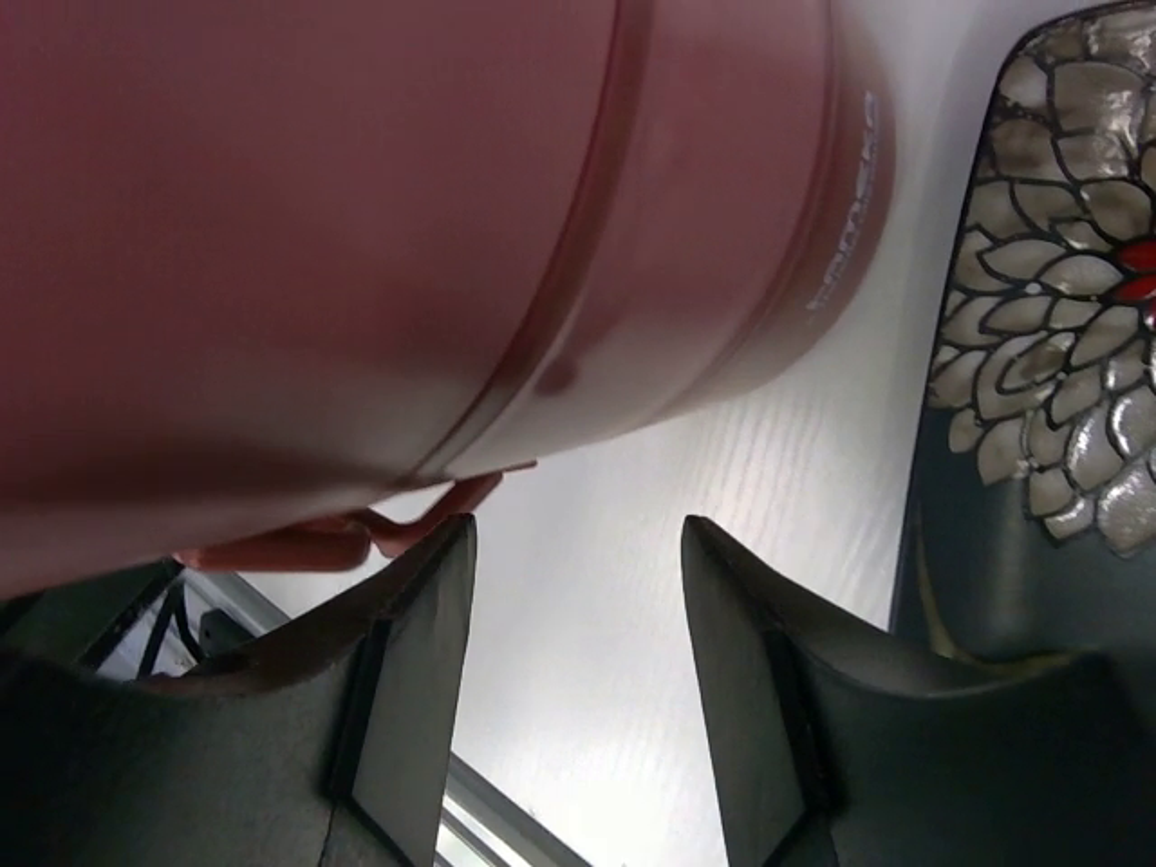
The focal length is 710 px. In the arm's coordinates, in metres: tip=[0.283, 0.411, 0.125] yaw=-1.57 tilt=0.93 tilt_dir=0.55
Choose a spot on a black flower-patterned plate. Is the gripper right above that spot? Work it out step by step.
Black flower-patterned plate: pixel (1030, 550)
Where the gripper would land: (766, 465)
Offset right in the image ≈ 0.078 m
Offset up in the image ≈ -0.016 m
Image right, in the arm's axes = (cos(yaw), sin(yaw)) = (cos(-1.57), sin(-1.57)) = (0.001, -1.000)
Image up, in the arm's axes = (-sin(yaw), cos(yaw)) = (1.000, 0.001)
Move = offset right * image right + offset up * image up = 0.078 * (0.001, -1.000) + (-0.016) * (1.000, 0.001) = (-0.016, -0.078) m
Goal = tip + move = (0.283, 0.411) + (-0.016, -0.078) = (0.267, 0.333) m
Length of the move = sqrt((-0.016)^2 + (-0.078)^2) = 0.080 m
Lined up (within 0.02 m)? 0.080 >= 0.02, so no
